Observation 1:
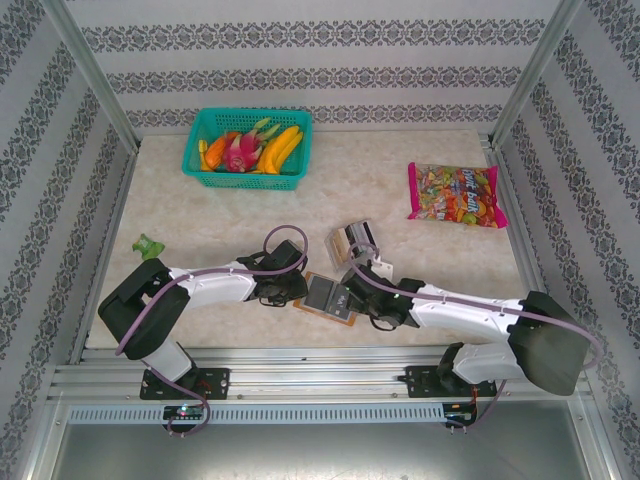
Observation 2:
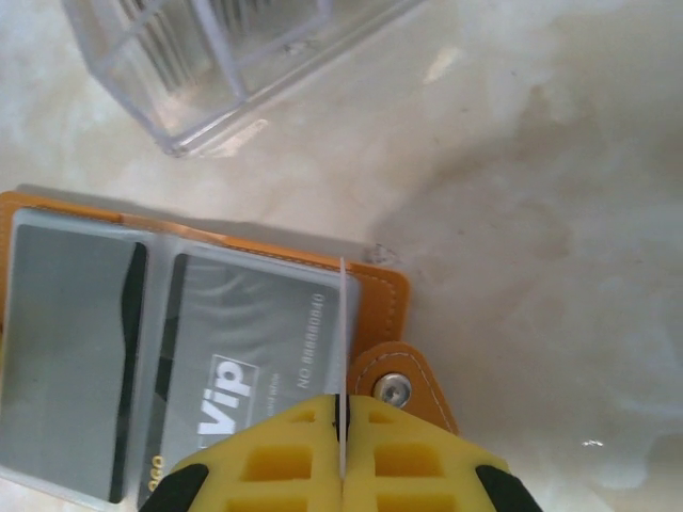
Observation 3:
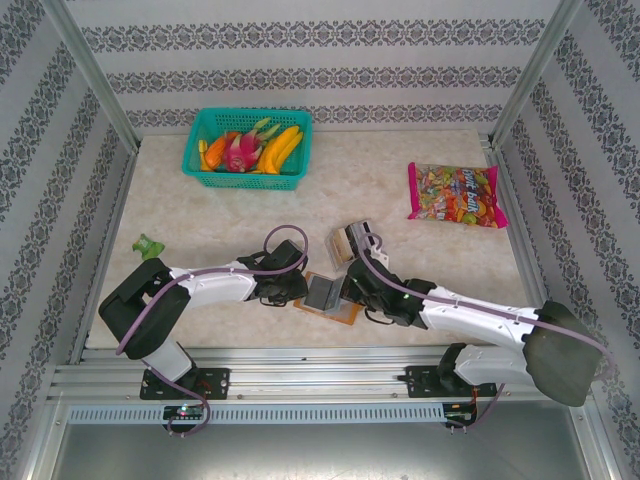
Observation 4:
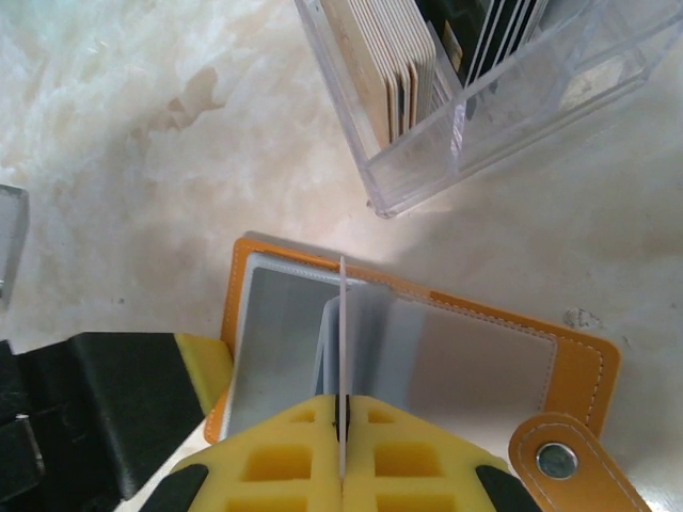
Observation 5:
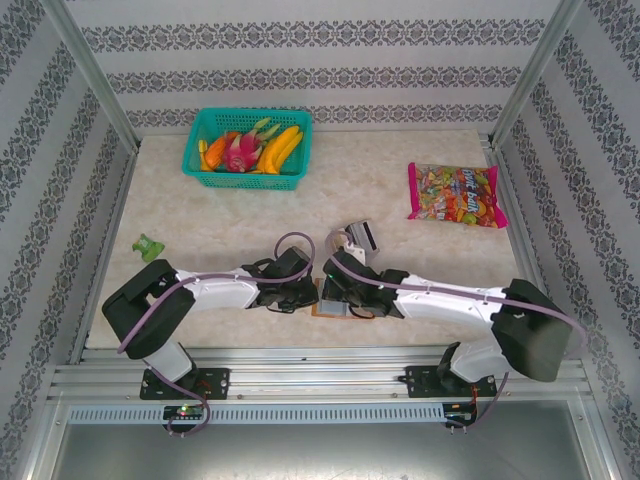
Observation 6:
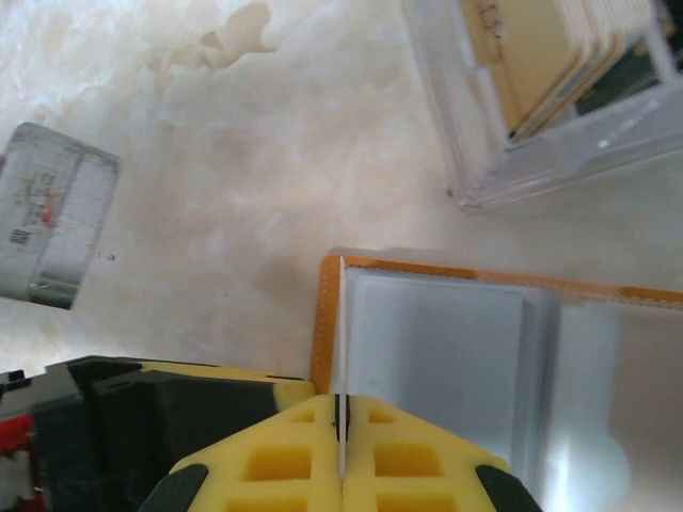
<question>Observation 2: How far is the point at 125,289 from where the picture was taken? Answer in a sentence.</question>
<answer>From the lens, the point at 125,289 is about 13.4 centimetres away.</answer>
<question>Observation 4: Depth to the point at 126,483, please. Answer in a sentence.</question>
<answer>From where the picture was taken, the point at 126,483 is about 13.7 centimetres away.</answer>
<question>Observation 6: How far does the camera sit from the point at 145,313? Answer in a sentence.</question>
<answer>The point at 145,313 lies at roughly 20.8 centimetres from the camera.</answer>
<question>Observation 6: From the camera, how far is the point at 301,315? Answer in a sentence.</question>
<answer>The point at 301,315 appears at a camera distance of 17.2 centimetres.</answer>
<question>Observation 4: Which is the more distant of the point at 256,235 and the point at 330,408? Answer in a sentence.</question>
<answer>Of the point at 256,235 and the point at 330,408, the more remote from the camera is the point at 256,235.</answer>
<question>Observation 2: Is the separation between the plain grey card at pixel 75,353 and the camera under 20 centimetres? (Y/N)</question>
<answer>Y</answer>
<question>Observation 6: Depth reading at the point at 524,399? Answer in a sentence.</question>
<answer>Measured from the camera, the point at 524,399 is 12.1 centimetres away.</answer>
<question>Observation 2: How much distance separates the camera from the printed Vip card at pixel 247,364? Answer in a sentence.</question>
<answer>The camera's distance to the printed Vip card at pixel 247,364 comes out to 12.1 centimetres.</answer>
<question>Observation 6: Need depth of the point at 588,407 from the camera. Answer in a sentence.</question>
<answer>Seen from the camera, the point at 588,407 lies at a depth of 11.3 centimetres.</answer>
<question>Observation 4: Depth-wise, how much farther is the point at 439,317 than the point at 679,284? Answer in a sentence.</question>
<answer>Depth-wise, the point at 439,317 exceeds the point at 679,284 by 3.5 centimetres.</answer>
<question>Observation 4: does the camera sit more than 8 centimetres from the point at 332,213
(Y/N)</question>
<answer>Y</answer>
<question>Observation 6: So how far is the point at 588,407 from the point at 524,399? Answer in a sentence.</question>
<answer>Between the point at 588,407 and the point at 524,399, the distance is 1.6 centimetres.</answer>
